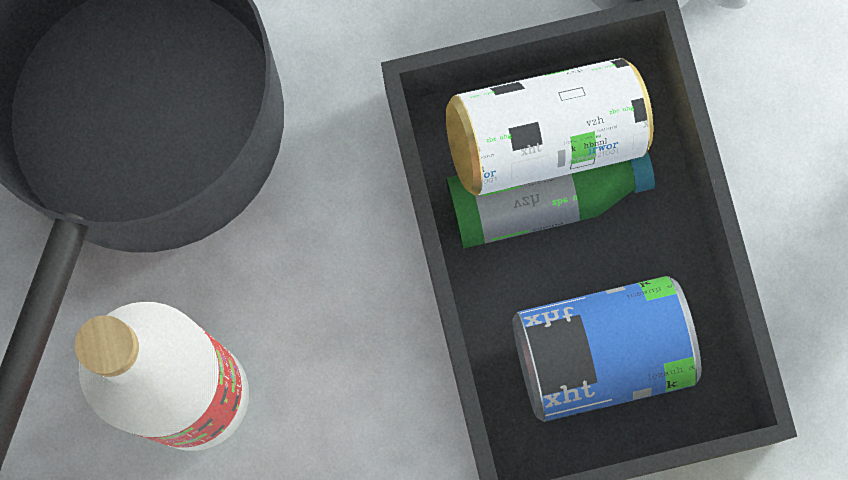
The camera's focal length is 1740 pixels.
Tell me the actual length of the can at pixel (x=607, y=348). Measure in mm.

About 112 mm

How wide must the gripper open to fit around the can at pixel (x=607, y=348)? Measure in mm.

About 72 mm

